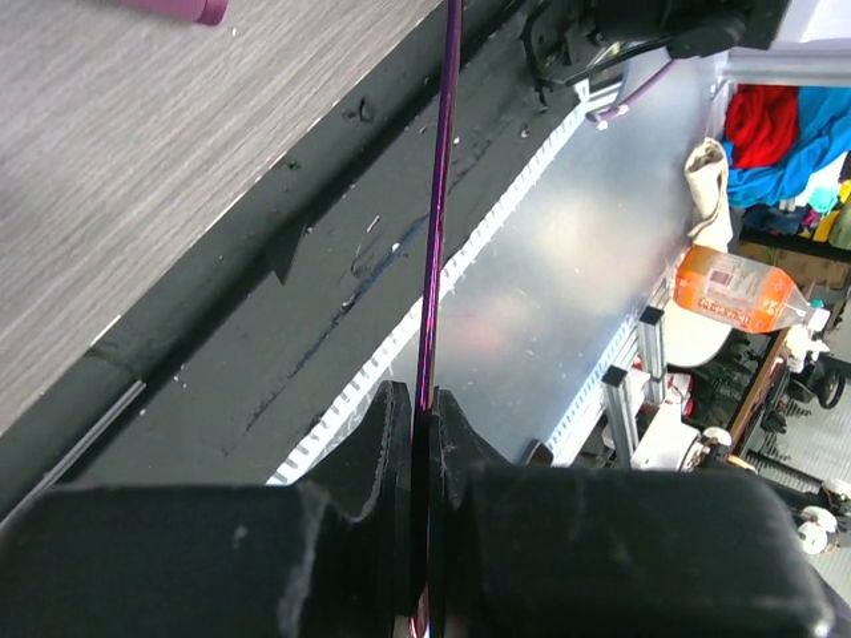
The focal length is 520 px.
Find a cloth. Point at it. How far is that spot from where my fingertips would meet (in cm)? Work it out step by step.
Where the fingertips would meet: at (415, 386), depth: about 14.9 cm
Cloth: at (761, 126), depth: about 77.2 cm
Ahead = object depth - fingertip depth = 77.2 - 14.9 = 62.3 cm
Right of the fingertips: about 50.3 cm
Down from the fingertips: about -31.0 cm
Straight-line distance = sqrt(ahead^2 + right^2 + down^2) = sqrt(62.3^2 + 50.3^2 + (-31.0)^2) = 85.9 cm
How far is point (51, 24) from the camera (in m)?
0.187
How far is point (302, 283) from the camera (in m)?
0.307
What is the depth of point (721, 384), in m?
3.870
